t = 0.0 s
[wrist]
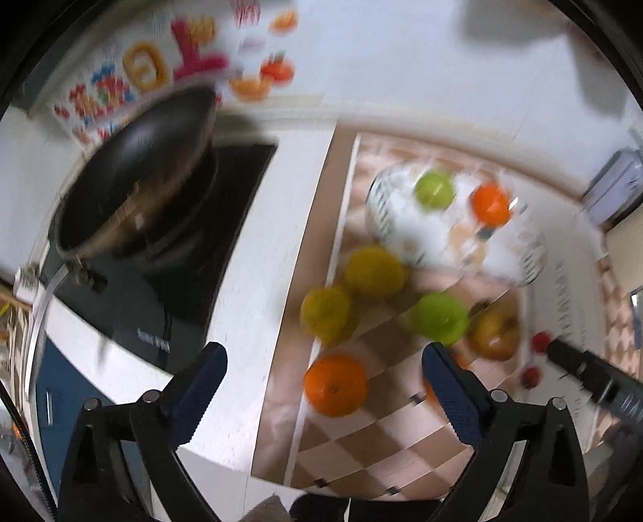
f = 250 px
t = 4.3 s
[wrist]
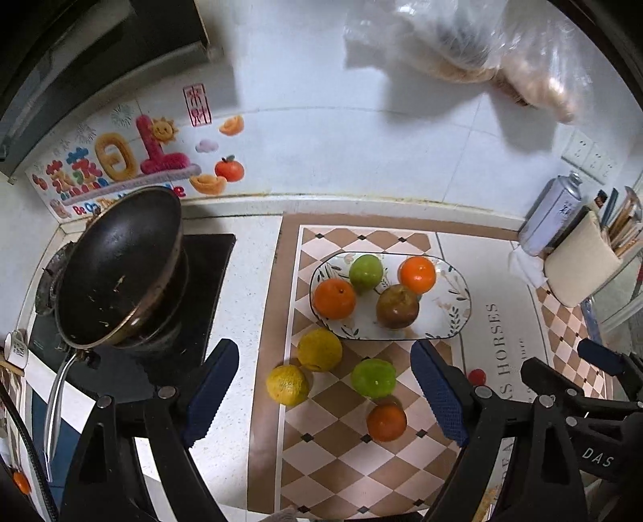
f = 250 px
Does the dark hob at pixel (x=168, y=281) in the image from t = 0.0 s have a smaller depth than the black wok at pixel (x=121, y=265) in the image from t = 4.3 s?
yes
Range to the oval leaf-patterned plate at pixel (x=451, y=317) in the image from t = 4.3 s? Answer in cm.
37.0
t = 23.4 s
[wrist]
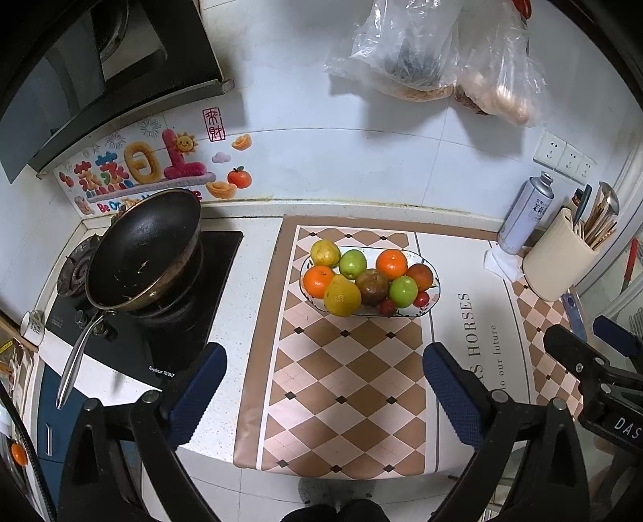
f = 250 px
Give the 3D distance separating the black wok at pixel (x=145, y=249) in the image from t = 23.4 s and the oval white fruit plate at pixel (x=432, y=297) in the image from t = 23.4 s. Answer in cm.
64.2
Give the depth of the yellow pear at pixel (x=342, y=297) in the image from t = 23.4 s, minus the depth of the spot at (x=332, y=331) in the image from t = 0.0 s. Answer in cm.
17.2
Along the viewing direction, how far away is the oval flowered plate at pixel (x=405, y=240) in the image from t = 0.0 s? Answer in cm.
28.6
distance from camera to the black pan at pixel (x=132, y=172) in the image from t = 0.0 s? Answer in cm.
30.6
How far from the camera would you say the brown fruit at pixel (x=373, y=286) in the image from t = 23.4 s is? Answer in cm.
41.2
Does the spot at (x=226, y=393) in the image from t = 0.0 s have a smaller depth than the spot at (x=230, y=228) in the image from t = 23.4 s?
yes
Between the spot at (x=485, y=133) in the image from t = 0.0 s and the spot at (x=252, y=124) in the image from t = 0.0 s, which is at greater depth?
spot at (x=252, y=124) in the image from t = 0.0 s
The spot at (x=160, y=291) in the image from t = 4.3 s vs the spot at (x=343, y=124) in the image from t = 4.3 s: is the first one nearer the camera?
yes
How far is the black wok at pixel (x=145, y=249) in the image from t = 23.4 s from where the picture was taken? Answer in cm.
47.3
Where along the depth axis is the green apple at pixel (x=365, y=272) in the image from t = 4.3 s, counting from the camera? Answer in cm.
37.2
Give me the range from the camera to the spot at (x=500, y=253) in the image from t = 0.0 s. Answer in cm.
27.2
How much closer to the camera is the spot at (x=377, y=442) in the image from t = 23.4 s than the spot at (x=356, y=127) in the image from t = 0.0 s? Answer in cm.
7.3
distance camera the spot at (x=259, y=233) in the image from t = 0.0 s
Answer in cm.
31.5
